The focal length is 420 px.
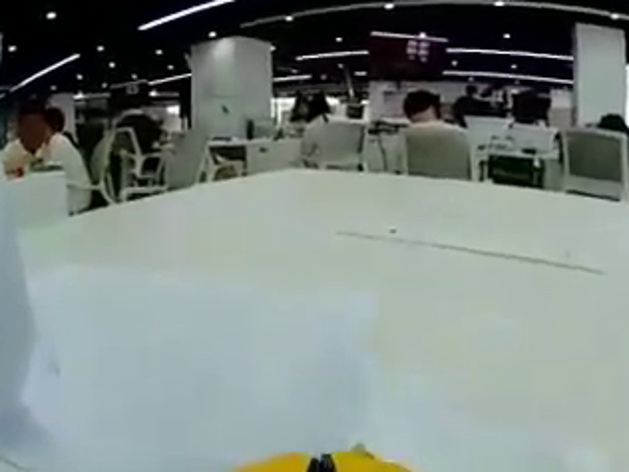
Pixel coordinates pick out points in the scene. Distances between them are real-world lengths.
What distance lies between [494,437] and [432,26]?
5790 millimetres

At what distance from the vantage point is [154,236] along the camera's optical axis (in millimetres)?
483

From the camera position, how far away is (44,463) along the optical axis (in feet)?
0.429

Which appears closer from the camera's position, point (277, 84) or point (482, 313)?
point (482, 313)

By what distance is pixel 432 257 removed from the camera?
388 millimetres

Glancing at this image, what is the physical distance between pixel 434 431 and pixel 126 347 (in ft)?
0.597

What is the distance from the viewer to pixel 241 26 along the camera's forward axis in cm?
494.4

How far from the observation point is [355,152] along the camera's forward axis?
12.065ft

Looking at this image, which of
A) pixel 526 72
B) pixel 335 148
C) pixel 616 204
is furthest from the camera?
pixel 526 72

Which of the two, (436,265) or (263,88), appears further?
(263,88)

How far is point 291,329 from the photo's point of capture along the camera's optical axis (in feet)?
0.842

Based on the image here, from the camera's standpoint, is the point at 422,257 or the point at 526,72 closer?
the point at 422,257

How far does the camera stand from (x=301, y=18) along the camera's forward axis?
16.081 feet

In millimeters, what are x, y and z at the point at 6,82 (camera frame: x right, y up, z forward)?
(-4367, 2281, 4512)

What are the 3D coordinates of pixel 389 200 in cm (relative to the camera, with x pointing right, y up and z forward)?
(12.2, 5.9, 67.9)

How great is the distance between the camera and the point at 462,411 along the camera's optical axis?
0.172m

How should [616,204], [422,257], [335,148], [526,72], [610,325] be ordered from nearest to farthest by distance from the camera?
[610,325]
[422,257]
[616,204]
[335,148]
[526,72]

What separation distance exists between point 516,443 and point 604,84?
575.8 cm

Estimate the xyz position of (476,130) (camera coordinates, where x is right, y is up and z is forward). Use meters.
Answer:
(1.344, 0.897, 3.246)

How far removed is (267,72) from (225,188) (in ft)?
15.034

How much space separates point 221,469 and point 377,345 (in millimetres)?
121

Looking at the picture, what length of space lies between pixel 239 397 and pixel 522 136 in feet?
11.811

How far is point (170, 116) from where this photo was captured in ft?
15.945
